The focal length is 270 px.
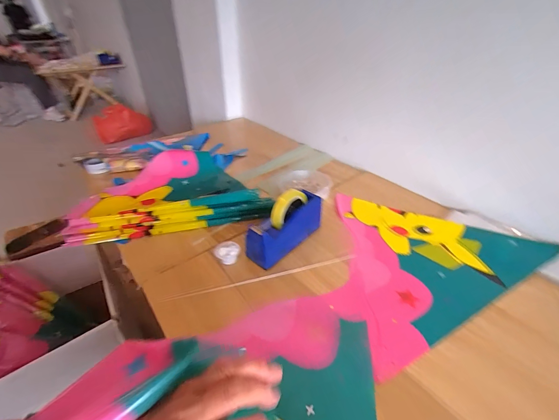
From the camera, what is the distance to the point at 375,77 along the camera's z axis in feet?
5.70

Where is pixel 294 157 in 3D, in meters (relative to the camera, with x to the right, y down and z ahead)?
(0.057, -0.204, 1.050)

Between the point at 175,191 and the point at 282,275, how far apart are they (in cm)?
48.0

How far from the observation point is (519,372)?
42.6 cm

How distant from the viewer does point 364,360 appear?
1.433 ft

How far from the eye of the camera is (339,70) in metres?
1.74

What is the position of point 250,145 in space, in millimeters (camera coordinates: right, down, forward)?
(-136, -307, 1278)

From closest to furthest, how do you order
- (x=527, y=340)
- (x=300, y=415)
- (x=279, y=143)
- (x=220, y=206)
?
(x=300, y=415)
(x=527, y=340)
(x=220, y=206)
(x=279, y=143)

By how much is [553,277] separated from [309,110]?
1.65 m

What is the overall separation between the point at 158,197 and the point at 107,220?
161 millimetres

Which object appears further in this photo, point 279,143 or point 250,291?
point 279,143

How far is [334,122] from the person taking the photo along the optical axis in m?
1.99

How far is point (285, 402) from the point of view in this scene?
0.39 meters

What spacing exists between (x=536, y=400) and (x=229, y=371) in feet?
1.55

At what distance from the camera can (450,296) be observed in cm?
53.9

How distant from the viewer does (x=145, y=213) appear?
709 millimetres

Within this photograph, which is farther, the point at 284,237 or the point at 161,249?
the point at 161,249

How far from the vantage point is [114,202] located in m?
0.78

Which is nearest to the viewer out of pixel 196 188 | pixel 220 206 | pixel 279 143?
pixel 220 206

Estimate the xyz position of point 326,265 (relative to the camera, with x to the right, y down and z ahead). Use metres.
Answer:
(0.105, 0.124, 0.601)

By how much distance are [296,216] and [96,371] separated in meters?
0.43

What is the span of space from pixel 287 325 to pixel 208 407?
0.29 m

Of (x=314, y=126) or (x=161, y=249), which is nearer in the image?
(x=161, y=249)
